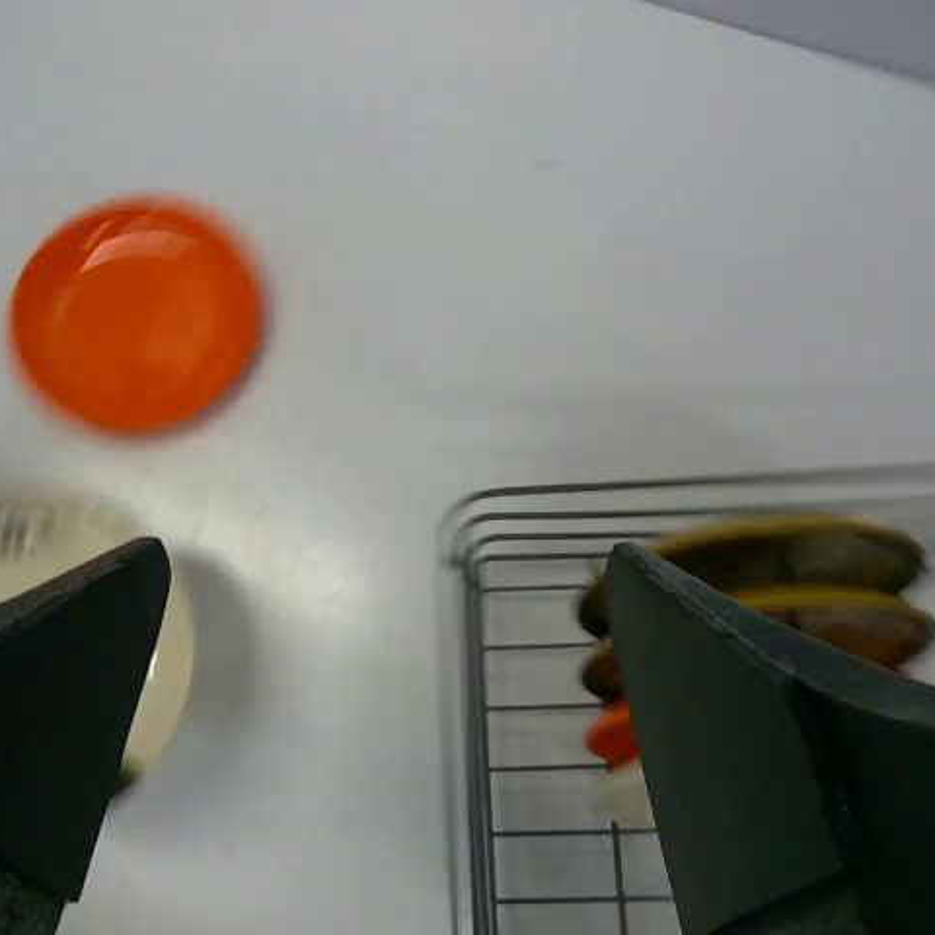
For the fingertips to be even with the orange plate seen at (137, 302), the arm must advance 279 millimetres.
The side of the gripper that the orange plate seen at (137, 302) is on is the left.
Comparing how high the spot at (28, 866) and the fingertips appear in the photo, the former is lower.
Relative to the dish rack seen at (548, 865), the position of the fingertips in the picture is higher.
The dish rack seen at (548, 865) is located 315 millimetres from the end effector's fingertips.
